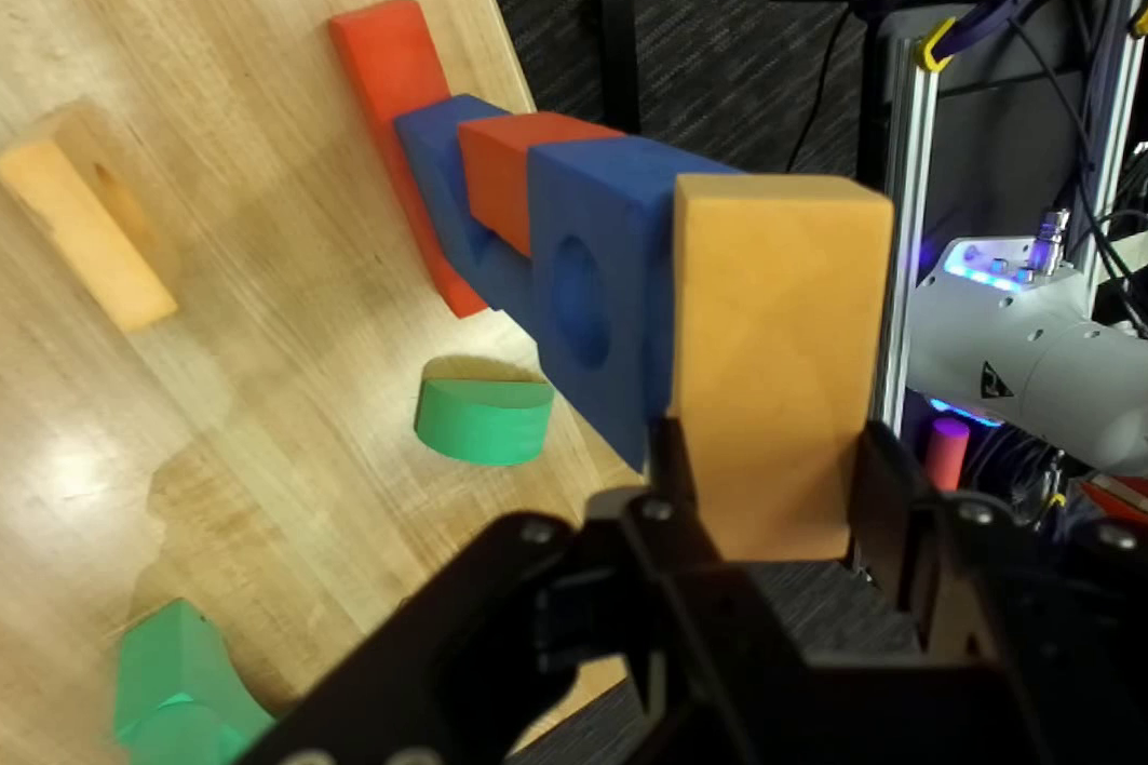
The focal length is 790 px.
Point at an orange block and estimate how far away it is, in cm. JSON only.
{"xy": [498, 139], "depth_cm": 26.1}
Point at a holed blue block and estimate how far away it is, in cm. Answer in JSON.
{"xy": [604, 179], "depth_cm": 19.7}
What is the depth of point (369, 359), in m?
0.45
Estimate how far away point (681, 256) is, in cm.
16.2
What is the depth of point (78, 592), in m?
0.43
